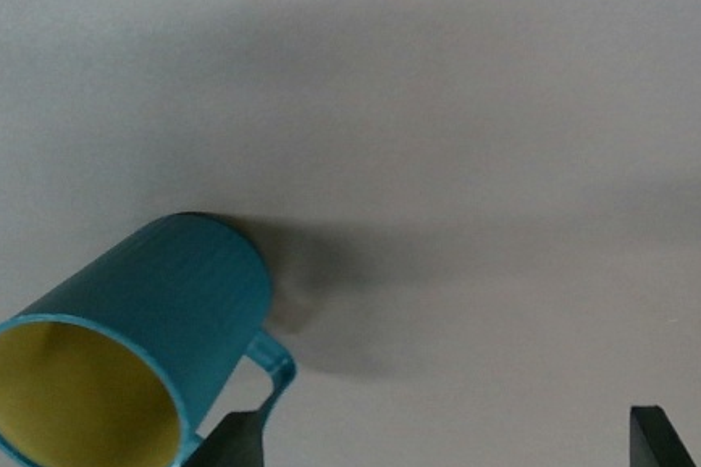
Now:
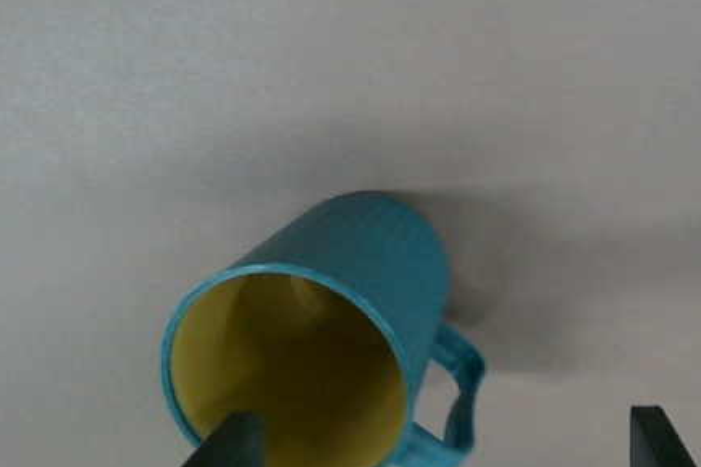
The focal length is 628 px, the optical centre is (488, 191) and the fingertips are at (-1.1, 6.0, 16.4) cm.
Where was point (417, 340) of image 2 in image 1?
[202, 374]
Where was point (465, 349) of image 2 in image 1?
[281, 356]
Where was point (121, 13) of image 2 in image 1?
out of view
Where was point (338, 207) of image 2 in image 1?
[160, 235]
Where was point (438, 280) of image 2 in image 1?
[253, 302]
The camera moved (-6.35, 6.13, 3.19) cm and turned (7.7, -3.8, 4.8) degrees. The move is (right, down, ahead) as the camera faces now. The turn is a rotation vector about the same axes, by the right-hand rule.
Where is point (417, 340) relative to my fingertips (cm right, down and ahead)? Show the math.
Match in image 1: (202, 374)
Lens distortion: small
Corrected for the turn = (202, 374) rotated by (-7.7, 3.8, -4.8) degrees = (258, 486)
Parallax in x = 258 - 417 = -159 px
Pixels from centre = 258 - 488 = -230 px
Depth = (focal length * move right - pixels from centre * move ahead) / parallax = (628 * (-6.35) - (-230) * 3.19) / (-159) = (-3987.8 - (-733.7)) / (-159) = -3254.1 / (-159) = 20.5 cm
Right of the camera = (x - centre x) * depth / focal length = (417 - 488) * 20.5 / 628 = -2.3 cm
Down from the camera = (y - centre y) * depth / focal length = (340 - 191) * 20.5 / 628 = 4.9 cm
Offset = (right, down, depth) - fingertips = (-2.3, 4.9, 20.5) - (-1.1, 6.0, 16.4) = (-1.2, -1.1, 4.1) cm
Between the fingers? no
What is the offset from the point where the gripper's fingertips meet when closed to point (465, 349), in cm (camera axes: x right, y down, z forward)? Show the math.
Match in image 1: (281, 356)
Lens distortion: small
Corrected for the turn = (281, 356) rotated by (-7.7, 3.8, -4.8) degrees = (336, 462)
Parallax in x = 336 - 465 = -129 px
Pixels from centre = 336 - 488 = -152 px
Depth = (focal length * move right - pixels from centre * move ahead) / parallax = (628 * (-6.35) - (-152) * 3.19) / (-129) = (-3987.8 - (-484.88)) / (-129) = -3502.92 / (-129) = 27.2 cm
Right of the camera = (x - centre x) * depth / focal length = (465 - 488) * 27.2 / 628 = -1.0 cm
Down from the camera = (y - centre y) * depth / focal length = (349 - 191) * 27.2 / 628 = 6.8 cm
Offset = (right, down, depth) - fingertips = (-1.0, 6.8, 27.2) - (-1.1, 6.0, 16.4) = (0.1, 0.8, 10.8) cm
Between the fingers? no
